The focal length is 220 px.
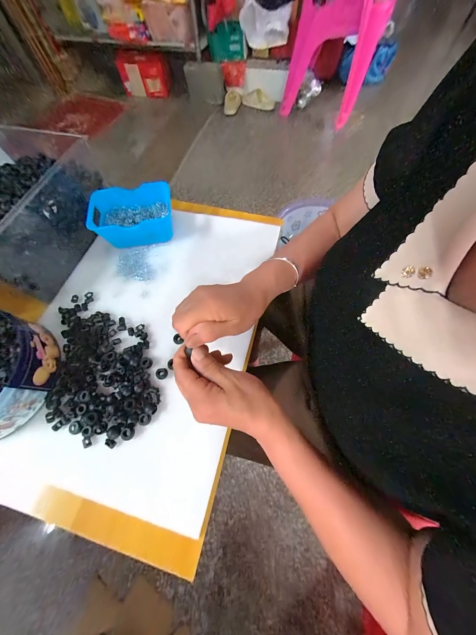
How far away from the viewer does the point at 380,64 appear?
166.2 cm

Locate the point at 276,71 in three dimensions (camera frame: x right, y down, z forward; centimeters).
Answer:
(27.8, -175.5, 156.8)

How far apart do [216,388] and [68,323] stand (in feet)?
1.071

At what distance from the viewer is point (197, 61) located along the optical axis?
5.157 feet

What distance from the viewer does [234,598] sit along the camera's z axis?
62.7 centimetres

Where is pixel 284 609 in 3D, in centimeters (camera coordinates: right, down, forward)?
(13.3, 83.0, 62.4)

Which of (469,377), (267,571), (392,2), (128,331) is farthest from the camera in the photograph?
(392,2)

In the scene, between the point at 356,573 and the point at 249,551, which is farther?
the point at 249,551

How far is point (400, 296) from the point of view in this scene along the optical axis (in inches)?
6.95

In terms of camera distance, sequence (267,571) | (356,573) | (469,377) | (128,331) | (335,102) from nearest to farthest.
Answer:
(469,377) → (356,573) → (128,331) → (267,571) → (335,102)

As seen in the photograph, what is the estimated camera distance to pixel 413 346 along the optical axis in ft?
0.530

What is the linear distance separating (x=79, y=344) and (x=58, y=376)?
0.181ft

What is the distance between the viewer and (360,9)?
1.302 m

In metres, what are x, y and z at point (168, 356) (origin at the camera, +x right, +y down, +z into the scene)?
(-0.114, 0.064, 0.362)

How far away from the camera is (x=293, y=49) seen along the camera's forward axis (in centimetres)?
155.3

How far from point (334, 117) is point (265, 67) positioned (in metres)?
0.579

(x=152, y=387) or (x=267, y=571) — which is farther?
(x=267, y=571)

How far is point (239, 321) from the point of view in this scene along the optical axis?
0.808 ft

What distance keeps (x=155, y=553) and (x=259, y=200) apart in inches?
55.27

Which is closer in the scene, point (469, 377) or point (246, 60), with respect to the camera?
point (469, 377)

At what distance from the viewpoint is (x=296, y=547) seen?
2.179 ft

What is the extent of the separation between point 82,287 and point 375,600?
561 mm

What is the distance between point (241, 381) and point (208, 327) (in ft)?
0.215
